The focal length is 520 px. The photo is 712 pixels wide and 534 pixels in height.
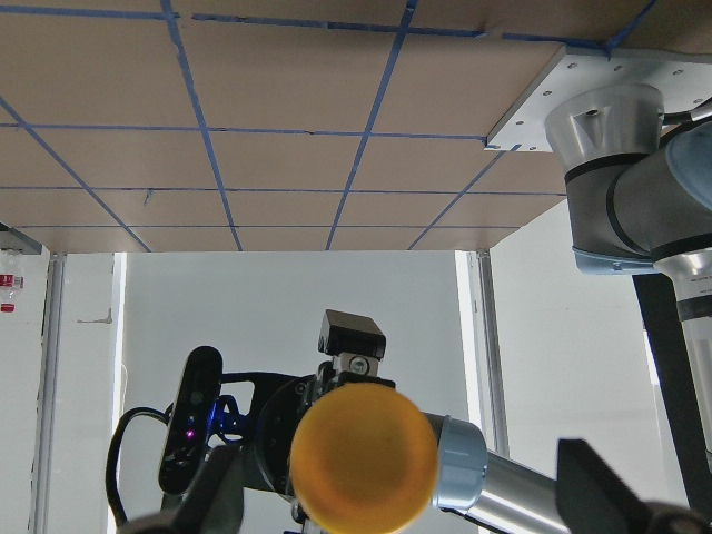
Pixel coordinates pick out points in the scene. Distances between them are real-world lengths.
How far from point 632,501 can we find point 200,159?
838mm

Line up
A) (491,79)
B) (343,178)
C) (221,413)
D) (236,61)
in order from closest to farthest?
(221,413)
(236,61)
(491,79)
(343,178)

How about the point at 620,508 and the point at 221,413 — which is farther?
the point at 221,413

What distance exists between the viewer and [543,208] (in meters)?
1.20

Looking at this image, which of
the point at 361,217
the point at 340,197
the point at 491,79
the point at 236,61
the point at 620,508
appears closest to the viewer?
the point at 620,508

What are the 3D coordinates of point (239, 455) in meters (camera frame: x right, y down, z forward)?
(-0.032, 0.052, 0.142)

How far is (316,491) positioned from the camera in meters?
0.20

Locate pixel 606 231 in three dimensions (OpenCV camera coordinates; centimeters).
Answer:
(30.5, -4.3, 63.6)

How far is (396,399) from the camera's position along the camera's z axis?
8.36 inches

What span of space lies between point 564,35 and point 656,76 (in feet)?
0.54

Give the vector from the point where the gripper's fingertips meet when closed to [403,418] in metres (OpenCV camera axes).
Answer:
(0.006, 0.004, 0.050)

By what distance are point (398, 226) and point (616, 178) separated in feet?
2.25

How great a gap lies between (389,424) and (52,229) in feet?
3.95

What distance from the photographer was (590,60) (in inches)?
24.01

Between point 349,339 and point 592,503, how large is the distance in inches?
6.81

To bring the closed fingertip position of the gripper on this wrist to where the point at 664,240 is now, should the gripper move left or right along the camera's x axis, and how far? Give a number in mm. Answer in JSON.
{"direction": "right", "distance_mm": 312}

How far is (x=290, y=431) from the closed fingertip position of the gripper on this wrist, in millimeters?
160

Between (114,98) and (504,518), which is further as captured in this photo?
(114,98)

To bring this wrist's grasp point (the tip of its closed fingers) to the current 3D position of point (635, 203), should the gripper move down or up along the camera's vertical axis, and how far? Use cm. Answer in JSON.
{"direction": "up", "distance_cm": 12.9}

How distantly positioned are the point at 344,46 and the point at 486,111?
26.0 centimetres

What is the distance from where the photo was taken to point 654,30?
57.6cm

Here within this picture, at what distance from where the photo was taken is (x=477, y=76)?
2.137ft

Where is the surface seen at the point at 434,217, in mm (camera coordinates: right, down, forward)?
(180, -117, 1224)

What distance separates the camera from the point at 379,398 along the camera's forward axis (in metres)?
0.21

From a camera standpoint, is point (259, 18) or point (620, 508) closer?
point (620, 508)

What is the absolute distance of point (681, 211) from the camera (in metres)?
0.53

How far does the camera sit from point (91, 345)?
2.41 meters
